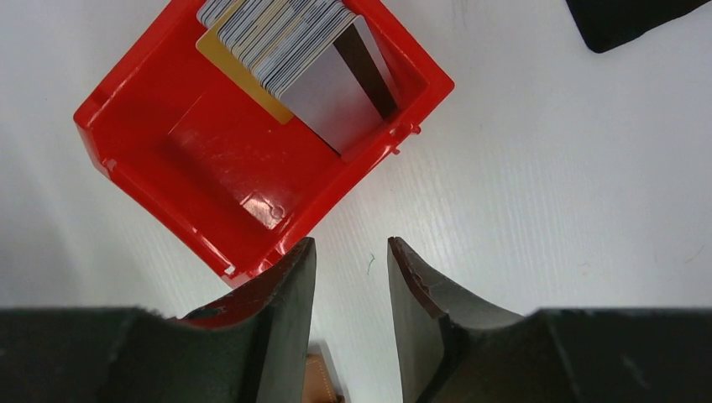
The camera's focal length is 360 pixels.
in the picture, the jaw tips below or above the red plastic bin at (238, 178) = below
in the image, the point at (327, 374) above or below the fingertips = below
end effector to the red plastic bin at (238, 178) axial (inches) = 3.6
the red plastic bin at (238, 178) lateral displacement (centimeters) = left 7.9
